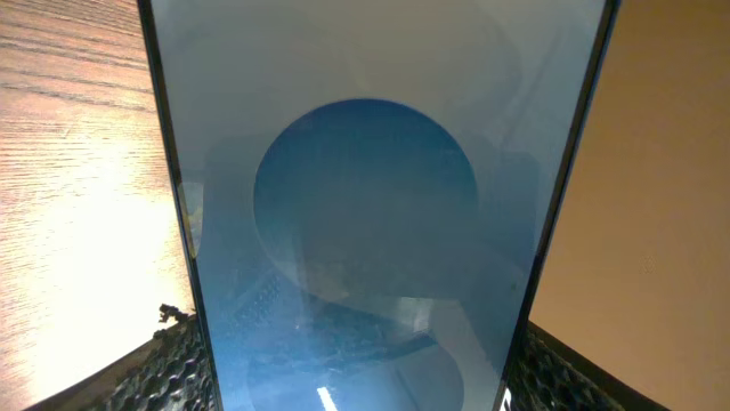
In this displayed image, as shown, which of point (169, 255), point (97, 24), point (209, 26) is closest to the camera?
point (209, 26)

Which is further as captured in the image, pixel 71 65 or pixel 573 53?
pixel 71 65

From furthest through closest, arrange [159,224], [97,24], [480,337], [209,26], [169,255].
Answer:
[169,255] → [159,224] → [97,24] → [480,337] → [209,26]

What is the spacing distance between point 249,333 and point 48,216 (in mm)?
168

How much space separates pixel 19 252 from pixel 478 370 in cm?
22.2

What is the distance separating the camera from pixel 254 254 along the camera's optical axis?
78mm

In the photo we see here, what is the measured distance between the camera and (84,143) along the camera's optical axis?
0.593ft

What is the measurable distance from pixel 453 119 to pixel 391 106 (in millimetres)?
12

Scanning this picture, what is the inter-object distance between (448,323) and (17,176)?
0.648ft

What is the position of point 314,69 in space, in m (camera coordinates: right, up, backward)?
(-0.009, 0.024, -0.066)

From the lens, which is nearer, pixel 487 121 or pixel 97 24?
pixel 487 121

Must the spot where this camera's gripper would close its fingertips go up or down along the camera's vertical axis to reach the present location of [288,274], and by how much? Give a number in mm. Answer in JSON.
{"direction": "up", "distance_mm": 19}

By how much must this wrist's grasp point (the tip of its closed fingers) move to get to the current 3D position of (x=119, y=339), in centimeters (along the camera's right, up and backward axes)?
(-18.3, -6.6, -17.8)

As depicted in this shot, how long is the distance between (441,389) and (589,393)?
0.04m

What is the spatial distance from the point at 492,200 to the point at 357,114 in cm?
3.2

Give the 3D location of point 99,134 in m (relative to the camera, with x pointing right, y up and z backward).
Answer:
(-0.133, 0.036, -0.184)

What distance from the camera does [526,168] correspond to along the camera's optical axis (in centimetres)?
7.3

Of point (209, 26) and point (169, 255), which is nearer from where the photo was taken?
point (209, 26)

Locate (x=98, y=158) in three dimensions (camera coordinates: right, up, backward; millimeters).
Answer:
(-138, 25, -190)

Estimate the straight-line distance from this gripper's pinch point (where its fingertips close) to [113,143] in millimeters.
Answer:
176

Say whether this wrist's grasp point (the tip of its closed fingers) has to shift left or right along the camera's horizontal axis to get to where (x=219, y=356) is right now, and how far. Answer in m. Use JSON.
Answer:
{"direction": "left", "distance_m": 0.033}

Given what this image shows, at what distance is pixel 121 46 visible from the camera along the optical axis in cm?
17.1

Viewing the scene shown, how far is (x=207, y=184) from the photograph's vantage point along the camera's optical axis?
7.2 cm

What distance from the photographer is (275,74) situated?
66mm

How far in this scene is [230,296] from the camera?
0.268 feet

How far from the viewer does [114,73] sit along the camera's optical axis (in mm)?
175

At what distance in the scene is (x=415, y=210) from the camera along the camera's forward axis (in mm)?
76
